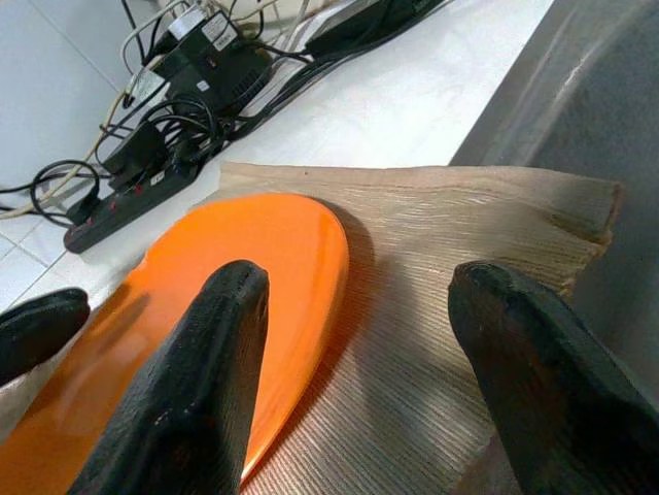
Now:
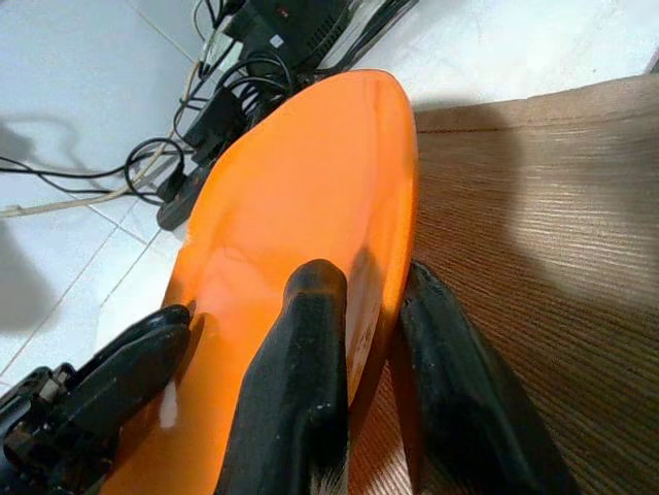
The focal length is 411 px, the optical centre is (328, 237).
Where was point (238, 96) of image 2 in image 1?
[161, 130]
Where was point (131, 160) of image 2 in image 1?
[39, 179]
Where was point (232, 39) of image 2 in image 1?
[161, 79]
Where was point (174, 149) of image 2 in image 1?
[89, 172]
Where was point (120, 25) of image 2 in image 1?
[43, 46]
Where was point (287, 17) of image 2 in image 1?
[215, 66]
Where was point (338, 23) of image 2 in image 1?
[261, 78]
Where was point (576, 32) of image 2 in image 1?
[419, 125]
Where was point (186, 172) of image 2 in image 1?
[101, 196]
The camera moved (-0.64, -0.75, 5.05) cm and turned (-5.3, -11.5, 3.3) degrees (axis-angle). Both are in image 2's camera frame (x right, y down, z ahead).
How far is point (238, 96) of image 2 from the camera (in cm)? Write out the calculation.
Same point in image 1: (161, 130)
Lens distortion: small
With the camera's turn undone = (161, 130) rotated by (5.3, 11.5, -3.3) degrees = (241, 103)
Parallax in y = 103 - 96 = 7 px, too small to triangulate
Estimated depth: about 49.6 cm
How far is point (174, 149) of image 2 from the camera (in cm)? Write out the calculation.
Same point in image 1: (89, 172)
Lens distortion: small
With the camera's turn undone = (89, 172) rotated by (5.3, 11.5, -3.3) degrees = (182, 151)
Parallax in x = 182 - 174 = 8 px, too small to triangulate
Estimated depth: about 65.4 cm
